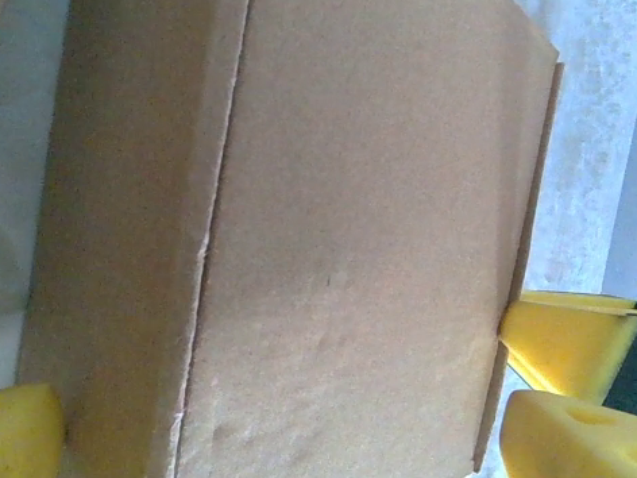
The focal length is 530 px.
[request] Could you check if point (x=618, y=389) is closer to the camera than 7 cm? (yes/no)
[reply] No
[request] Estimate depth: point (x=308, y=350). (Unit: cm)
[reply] Roughly 10.7 cm.
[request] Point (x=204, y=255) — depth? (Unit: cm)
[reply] 8.0 cm or so.
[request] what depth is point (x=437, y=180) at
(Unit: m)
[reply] Close to 0.137 m.
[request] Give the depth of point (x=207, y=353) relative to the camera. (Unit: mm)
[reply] 85 mm.
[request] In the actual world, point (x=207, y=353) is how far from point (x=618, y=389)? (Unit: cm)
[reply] 13.5 cm or so.
